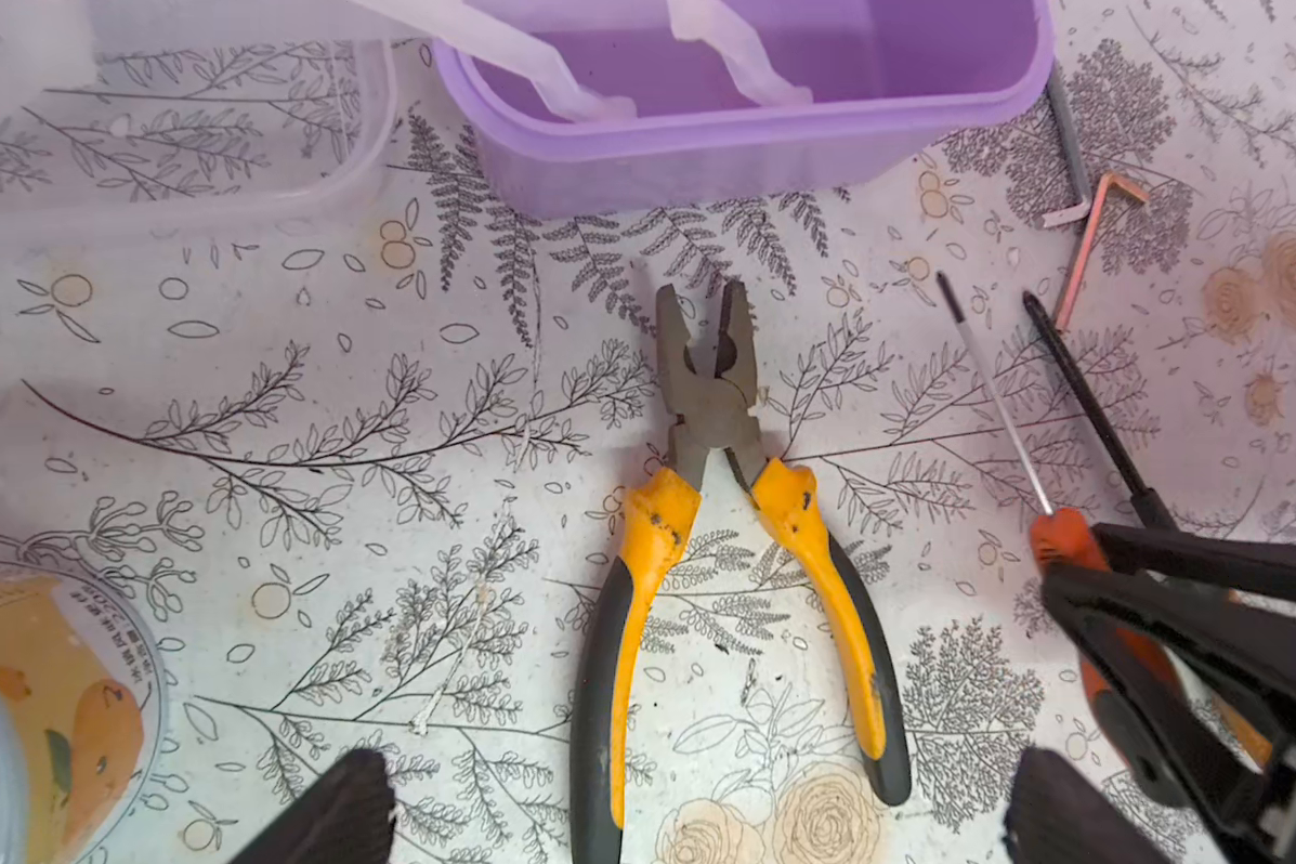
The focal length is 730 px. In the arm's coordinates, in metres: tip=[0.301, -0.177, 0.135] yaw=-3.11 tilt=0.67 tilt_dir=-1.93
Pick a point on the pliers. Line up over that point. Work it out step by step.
Pliers: at (709, 403)
Spot straight below the gripper: (573, 623)
Offset right in the picture ≈ 0.037 m
Offset up in the picture ≈ 0.060 m
Picture right, in the arm's axes = (cos(yaw), sin(yaw)) = (cos(-3.11), sin(-3.11)) = (-1.000, -0.032)
Picture up, in the arm's axes = (-sin(yaw), cos(yaw)) = (0.032, -1.000)
Move = offset right * picture right + offset up * picture up = 0.037 * (-1.000, -0.032) + 0.060 * (0.032, -1.000) = (-0.035, -0.061) m
New position = tip + move = (0.301, -0.177) + (-0.035, -0.061) = (0.266, -0.238) m
Distance to move = sqrt((-0.035)^2 + (-0.061)^2) = 0.070 m
Already lined up (within 0.02 m)? 0.070 >= 0.02, so no
